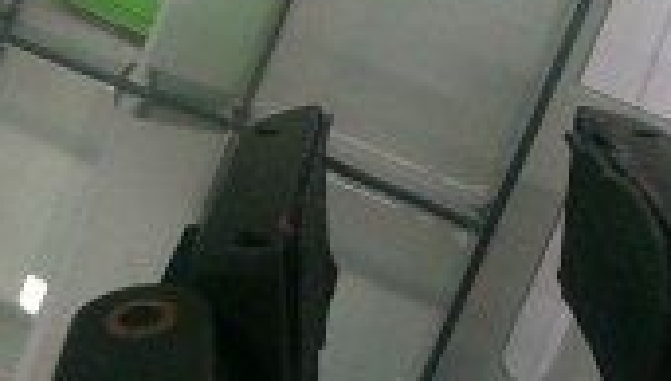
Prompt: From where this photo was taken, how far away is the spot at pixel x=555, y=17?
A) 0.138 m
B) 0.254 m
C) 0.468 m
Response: A)

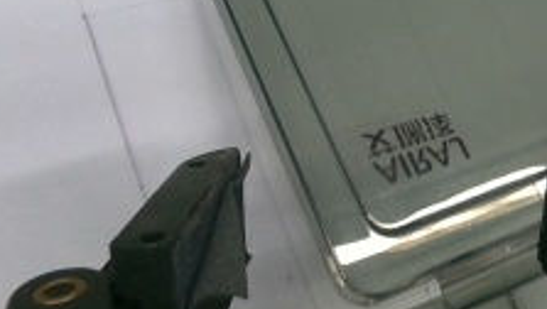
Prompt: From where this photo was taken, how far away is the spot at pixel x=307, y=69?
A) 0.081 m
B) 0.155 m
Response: B)

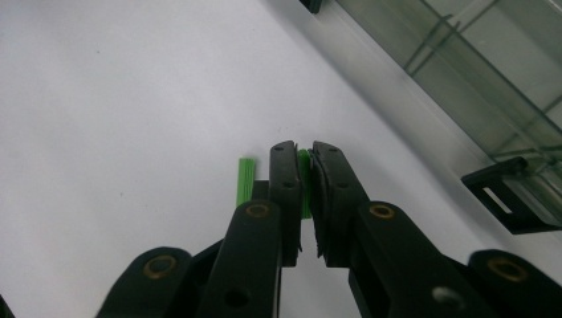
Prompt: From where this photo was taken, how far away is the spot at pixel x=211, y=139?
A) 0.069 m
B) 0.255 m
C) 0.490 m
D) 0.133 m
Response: D)

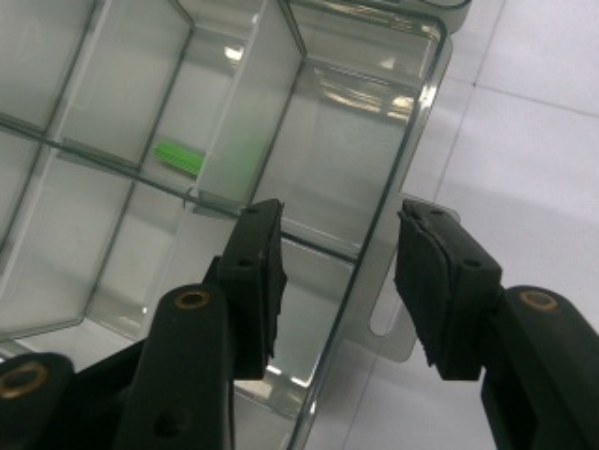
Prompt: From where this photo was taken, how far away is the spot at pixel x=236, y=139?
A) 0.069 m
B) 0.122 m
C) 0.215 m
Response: B)

